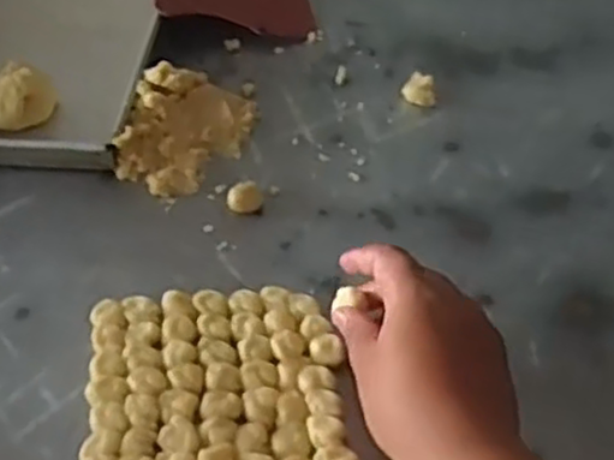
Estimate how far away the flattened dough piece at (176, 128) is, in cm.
64.0
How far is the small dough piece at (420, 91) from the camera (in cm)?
66.1
